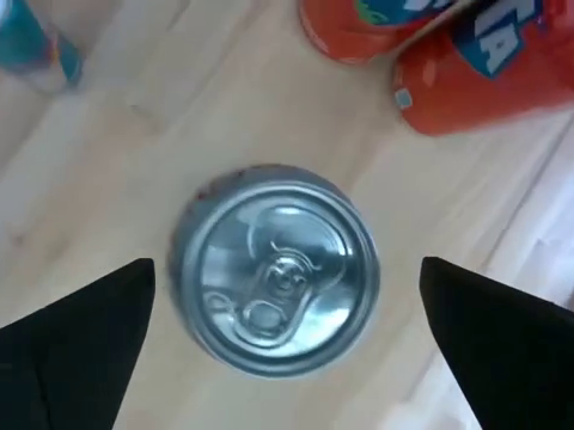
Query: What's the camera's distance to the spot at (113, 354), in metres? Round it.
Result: 0.08 m.
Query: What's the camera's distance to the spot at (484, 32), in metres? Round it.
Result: 0.16 m.
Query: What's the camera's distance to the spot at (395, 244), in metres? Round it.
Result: 0.25 m.
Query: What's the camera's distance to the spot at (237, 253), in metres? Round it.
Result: 0.19 m.
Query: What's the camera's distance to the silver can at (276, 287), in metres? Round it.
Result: 0.19 m.
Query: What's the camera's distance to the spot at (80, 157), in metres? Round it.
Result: 0.33 m.
